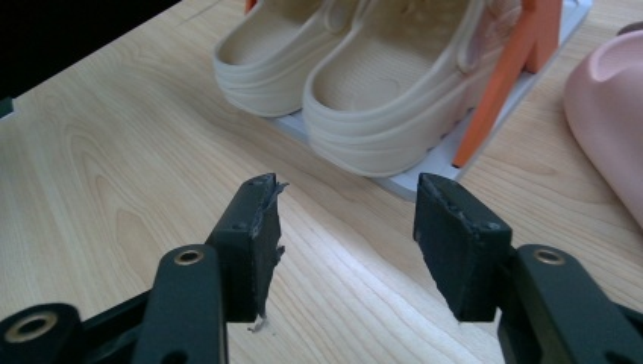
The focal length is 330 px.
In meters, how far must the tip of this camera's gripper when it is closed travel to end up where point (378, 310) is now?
0.10

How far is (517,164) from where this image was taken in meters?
0.22

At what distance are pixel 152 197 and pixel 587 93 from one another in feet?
1.04

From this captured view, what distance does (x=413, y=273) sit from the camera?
0.19 m

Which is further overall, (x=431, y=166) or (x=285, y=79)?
(x=285, y=79)

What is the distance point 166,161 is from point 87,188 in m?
0.08

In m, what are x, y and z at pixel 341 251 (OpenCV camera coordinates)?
(0.013, 0.043, 0.207)

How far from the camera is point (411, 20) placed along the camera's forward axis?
0.24 meters

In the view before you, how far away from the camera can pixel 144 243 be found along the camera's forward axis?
24.5 cm

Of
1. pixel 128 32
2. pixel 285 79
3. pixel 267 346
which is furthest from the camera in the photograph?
pixel 128 32

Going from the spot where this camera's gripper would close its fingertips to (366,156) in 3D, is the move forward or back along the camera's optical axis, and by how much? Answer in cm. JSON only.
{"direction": "forward", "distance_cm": 8.6}

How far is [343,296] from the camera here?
19.0 cm

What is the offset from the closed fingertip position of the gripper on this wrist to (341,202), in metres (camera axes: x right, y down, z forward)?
(0.006, 0.008, 0.116)

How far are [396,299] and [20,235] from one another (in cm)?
31.5

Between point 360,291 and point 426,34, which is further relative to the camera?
point 426,34

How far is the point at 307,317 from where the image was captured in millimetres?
187

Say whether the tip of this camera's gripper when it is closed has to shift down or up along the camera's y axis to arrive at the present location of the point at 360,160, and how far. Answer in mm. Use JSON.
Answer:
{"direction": "up", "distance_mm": 20}

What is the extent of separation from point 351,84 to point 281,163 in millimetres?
82

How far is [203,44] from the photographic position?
0.41m

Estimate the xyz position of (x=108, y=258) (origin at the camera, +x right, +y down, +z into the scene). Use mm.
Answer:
(-158, 57, 244)

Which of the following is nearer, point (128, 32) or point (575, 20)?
point (575, 20)

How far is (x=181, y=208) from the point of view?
258 mm

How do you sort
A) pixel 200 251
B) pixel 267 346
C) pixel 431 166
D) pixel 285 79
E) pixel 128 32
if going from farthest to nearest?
1. pixel 128 32
2. pixel 285 79
3. pixel 431 166
4. pixel 267 346
5. pixel 200 251

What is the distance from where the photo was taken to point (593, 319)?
5.2cm

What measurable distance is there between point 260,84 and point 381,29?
0.319 ft

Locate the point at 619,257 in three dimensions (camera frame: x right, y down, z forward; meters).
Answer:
(0.156, 0.039, 0.171)

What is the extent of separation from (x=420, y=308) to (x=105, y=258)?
22.6 cm
